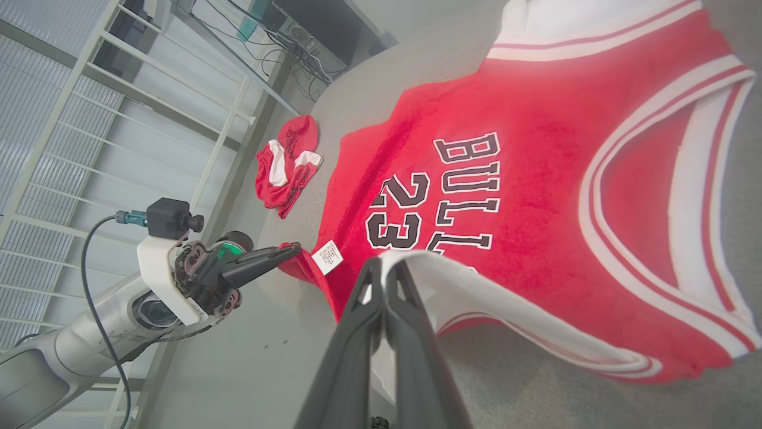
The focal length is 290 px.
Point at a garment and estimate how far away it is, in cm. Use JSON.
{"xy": [289, 159], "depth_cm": 55.1}
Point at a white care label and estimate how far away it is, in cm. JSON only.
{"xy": [326, 257], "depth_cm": 31.0}
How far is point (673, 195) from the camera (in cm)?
16.1
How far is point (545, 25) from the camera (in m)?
0.268
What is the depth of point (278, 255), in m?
0.328
